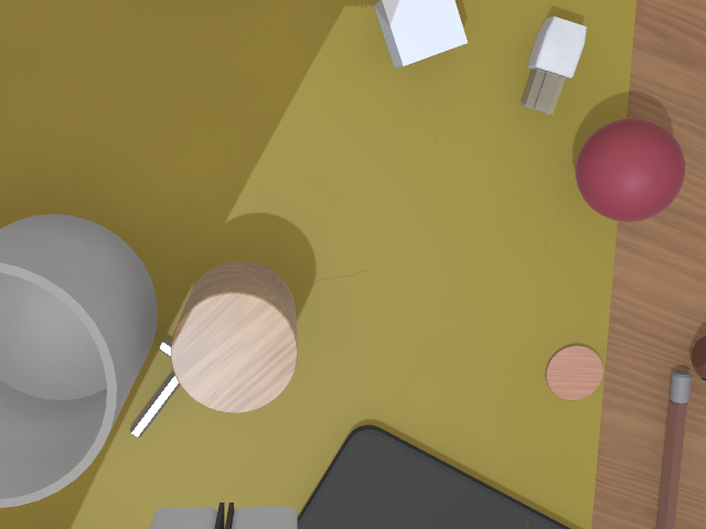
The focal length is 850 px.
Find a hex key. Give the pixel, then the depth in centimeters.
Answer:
(158, 398), 35.0 centimeters

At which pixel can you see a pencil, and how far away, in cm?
(674,447), 37.3 cm

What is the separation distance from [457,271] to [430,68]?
3.28 inches

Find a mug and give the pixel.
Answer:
[2,364]

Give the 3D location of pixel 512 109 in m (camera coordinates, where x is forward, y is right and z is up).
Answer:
(0.342, 0.064, 0.062)

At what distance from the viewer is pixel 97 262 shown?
0.295 metres

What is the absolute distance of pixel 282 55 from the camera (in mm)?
330

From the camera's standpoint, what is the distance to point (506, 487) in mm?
377

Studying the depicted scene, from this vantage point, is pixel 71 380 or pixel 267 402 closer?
pixel 267 402

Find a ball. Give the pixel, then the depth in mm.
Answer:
(630, 170), 312 mm

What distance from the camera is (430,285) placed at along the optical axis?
35.5 centimetres

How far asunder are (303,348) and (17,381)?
119mm

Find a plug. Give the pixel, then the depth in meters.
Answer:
(553, 62), 0.327 meters

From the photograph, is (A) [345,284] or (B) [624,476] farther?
(B) [624,476]

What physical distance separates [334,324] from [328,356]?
1.4 centimetres

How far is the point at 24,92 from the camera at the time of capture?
1.065 ft

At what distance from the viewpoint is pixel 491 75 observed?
338 millimetres

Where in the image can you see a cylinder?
(236, 338)

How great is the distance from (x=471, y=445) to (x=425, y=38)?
0.175m

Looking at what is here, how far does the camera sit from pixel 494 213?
350 mm

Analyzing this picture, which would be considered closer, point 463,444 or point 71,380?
point 71,380

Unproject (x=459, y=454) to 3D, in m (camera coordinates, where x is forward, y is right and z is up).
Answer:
(0.372, 0.046, -0.083)

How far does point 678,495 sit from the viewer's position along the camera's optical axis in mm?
386
